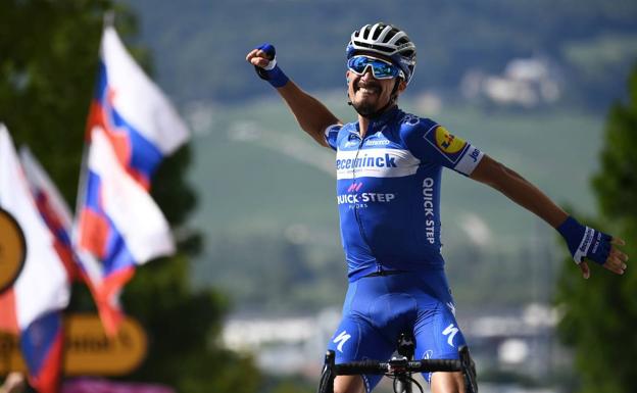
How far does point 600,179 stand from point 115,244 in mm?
27964

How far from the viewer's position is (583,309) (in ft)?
178

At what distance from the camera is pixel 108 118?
1007 inches

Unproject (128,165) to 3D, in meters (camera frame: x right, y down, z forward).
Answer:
(-2.58, -0.42, 24.55)

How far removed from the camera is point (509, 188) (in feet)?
36.2

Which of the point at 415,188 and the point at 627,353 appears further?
the point at 627,353

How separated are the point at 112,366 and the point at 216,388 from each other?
2157cm

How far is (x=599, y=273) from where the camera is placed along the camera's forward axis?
51.5 m

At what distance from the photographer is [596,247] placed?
1089 cm

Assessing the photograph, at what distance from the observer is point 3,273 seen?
20750 mm

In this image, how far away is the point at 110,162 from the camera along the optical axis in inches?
975

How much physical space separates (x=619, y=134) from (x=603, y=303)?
233 inches

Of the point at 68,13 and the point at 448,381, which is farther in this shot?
the point at 68,13

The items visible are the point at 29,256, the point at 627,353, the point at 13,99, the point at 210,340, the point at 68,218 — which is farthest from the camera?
the point at 210,340

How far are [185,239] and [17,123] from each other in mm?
15186

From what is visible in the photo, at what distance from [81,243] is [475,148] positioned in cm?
1407

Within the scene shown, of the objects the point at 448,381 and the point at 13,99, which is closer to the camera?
the point at 448,381

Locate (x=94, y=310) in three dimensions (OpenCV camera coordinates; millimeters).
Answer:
(-6677, 3407, 53969)

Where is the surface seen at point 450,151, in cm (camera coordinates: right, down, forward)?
(82, -28, 1120)

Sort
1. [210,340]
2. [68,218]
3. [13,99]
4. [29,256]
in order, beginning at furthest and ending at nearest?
[210,340] → [13,99] → [68,218] → [29,256]

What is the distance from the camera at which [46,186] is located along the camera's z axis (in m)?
26.4

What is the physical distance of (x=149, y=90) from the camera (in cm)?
2520

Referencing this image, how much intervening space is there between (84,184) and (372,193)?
613 inches
